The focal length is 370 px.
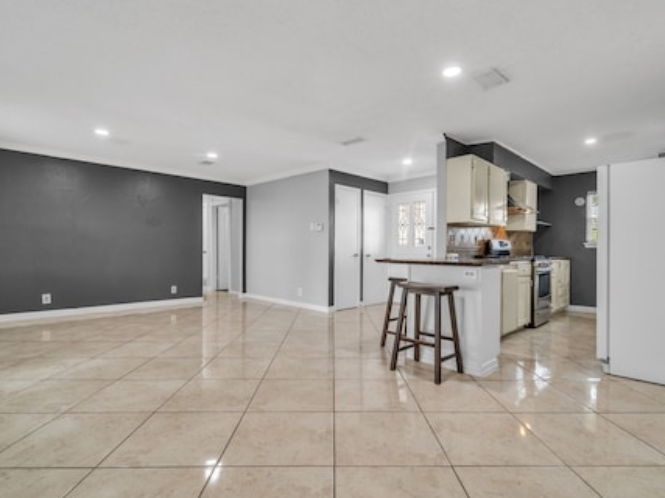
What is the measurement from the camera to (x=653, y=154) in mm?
5259

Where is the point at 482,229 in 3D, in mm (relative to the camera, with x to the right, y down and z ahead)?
(2243, -290, 5424)

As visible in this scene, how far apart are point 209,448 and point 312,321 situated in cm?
351

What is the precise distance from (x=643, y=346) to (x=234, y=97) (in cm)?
412

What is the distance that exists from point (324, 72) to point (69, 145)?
4321 millimetres

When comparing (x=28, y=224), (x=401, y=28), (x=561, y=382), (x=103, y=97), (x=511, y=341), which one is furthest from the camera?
(x=28, y=224)

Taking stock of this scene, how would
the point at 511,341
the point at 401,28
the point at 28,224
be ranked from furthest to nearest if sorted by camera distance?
the point at 28,224
the point at 511,341
the point at 401,28

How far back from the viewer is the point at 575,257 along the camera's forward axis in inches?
254

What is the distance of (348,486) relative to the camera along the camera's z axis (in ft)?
5.30

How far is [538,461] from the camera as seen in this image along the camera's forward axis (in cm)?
180

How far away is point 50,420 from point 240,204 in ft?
19.2

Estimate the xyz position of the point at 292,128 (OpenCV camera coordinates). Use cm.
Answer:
(-48, -144, 438)

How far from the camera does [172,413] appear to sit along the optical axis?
2355 millimetres

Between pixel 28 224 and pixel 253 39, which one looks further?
pixel 28 224

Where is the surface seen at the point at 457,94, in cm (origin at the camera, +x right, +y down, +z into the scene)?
(114, -142, 332)

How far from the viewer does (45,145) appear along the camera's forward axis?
527cm

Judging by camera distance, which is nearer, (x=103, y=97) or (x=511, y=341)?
(x=103, y=97)

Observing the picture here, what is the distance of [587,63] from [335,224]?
4141mm

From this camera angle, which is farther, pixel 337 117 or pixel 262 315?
pixel 262 315

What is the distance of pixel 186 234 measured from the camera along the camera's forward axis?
6.91m

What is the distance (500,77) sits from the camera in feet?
9.76

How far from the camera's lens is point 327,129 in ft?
14.5

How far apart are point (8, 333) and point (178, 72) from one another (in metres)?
3.94
